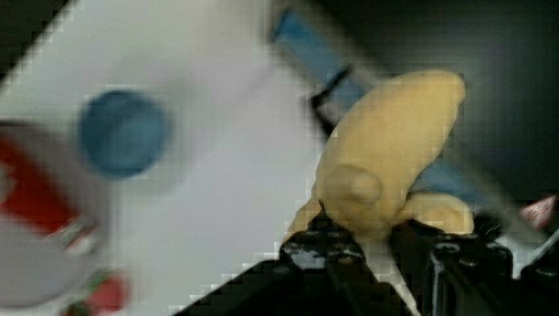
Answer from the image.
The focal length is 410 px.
Query: camera to the point at (131, 186) distance pls
Use m.
Result: 0.550
Query: Is it the case that the point at (356, 273) lies farther from the camera than the point at (156, 215)? Write 1 for yes and 0 for no.
Result: 0
Query: How far is the point at (178, 256) from me, looking through this camera (m)?
Result: 0.541
Query: Tell me how far into the scene the point at (249, 250) sits, measured from the camera. Use m.
Result: 0.539
Query: distance camera the point at (241, 191)
Use m.
Result: 0.545
Query: From the camera, how far is the point at (256, 233) (m)?
Result: 0.540
